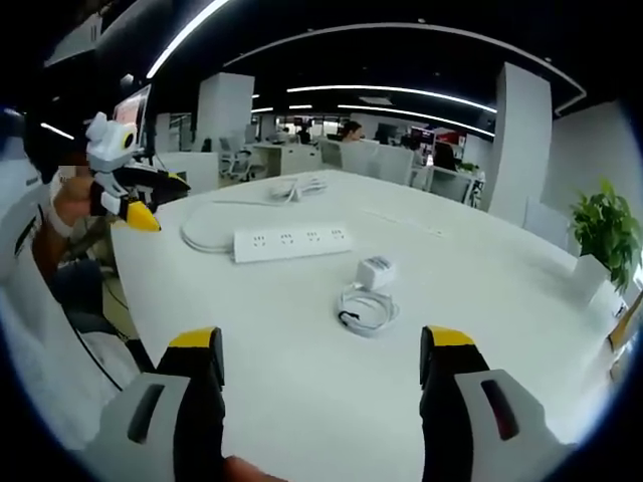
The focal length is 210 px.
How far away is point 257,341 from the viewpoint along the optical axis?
198mm

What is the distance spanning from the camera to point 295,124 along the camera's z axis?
16.121 ft

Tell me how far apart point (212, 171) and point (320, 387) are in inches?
92.66

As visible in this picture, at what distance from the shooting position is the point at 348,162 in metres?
1.460

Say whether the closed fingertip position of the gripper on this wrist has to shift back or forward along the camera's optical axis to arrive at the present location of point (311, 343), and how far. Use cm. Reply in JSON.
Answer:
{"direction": "forward", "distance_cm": 7.6}

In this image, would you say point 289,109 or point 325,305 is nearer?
point 325,305

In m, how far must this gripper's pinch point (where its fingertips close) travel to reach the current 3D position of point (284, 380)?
0.093

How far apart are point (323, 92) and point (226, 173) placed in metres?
3.307

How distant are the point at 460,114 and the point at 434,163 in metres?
3.815

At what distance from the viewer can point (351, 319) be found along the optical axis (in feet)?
0.739

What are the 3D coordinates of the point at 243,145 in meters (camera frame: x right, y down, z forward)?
(-1.488, -1.817, 3.593)

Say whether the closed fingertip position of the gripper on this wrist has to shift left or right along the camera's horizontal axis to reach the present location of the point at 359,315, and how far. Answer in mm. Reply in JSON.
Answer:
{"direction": "right", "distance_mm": 34}

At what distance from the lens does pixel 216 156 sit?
1.956 meters

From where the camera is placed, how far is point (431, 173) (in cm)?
169.7

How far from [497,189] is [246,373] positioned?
2.836 metres

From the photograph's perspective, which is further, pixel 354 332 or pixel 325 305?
pixel 325 305

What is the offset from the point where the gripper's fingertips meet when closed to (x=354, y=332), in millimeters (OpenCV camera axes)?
(26, 50, 94)

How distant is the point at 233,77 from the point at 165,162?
3639 mm

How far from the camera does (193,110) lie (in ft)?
13.031

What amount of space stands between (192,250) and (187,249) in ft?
0.041

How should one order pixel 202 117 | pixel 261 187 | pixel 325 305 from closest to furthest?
pixel 325 305 → pixel 261 187 → pixel 202 117

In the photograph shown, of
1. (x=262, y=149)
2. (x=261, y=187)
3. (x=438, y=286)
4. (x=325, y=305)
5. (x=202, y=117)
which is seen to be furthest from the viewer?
(x=202, y=117)

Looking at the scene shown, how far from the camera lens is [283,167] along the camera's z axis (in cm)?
317.0

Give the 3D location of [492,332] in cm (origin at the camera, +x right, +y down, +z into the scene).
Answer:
(24.3, 13.2, 20.6)

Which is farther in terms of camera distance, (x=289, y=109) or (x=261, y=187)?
(x=289, y=109)

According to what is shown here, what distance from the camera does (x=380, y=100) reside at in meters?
4.259

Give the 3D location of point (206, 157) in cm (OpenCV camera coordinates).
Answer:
(-120.5, -86.8, 187.5)
